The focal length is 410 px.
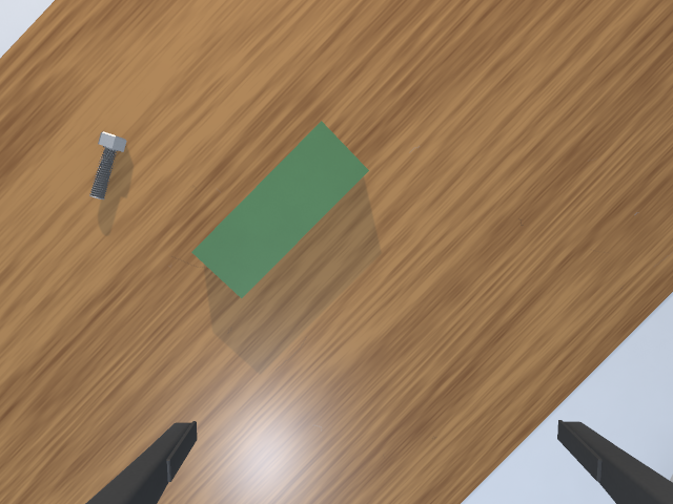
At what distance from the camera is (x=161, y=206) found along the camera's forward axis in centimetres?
24.1

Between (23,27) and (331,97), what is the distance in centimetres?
17.5

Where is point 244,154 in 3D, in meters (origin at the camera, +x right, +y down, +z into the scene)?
(-0.055, -0.058, 0.242)

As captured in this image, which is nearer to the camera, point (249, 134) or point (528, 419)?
point (249, 134)

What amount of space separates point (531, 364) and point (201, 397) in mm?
217

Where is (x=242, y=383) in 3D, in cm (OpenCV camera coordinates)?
(-5.9, 8.3, 25.7)

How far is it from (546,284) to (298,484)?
8.25 inches

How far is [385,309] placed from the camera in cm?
26.0

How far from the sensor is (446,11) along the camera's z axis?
0.796 feet

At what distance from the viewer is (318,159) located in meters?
0.224

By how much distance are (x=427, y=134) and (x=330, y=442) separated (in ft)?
0.677

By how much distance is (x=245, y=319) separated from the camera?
0.830ft

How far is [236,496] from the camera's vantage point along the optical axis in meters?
0.265

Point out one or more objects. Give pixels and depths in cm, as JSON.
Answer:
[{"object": "block", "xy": [281, 210], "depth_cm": 22.6}, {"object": "bolt", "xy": [106, 163], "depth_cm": 22.7}]

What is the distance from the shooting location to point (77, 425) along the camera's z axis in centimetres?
25.1

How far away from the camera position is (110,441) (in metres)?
0.254

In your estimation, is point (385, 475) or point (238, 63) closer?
point (238, 63)
